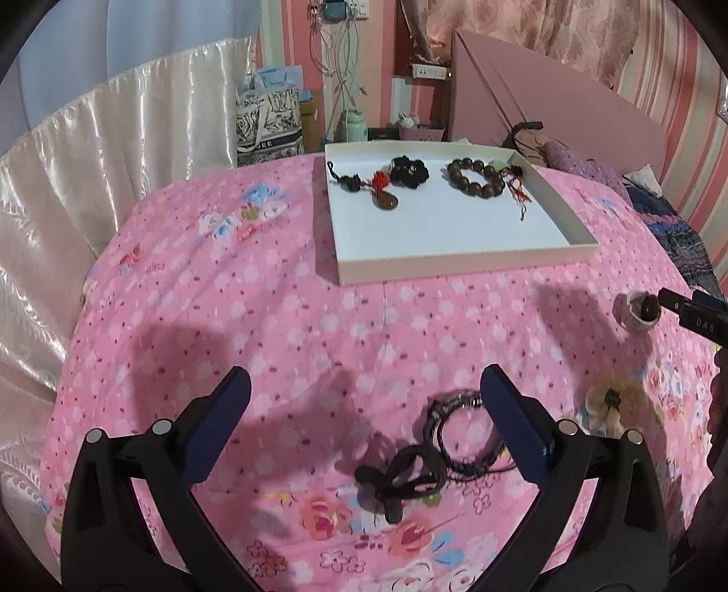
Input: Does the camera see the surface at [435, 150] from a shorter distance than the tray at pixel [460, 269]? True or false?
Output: False
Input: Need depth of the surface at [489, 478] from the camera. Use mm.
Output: 155 millimeters
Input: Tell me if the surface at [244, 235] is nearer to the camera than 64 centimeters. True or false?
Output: True
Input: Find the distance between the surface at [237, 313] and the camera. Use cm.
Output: 23.5 centimeters
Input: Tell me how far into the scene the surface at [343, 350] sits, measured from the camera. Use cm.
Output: 22.1 centimeters
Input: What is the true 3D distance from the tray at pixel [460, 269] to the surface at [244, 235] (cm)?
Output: 23.1 centimeters
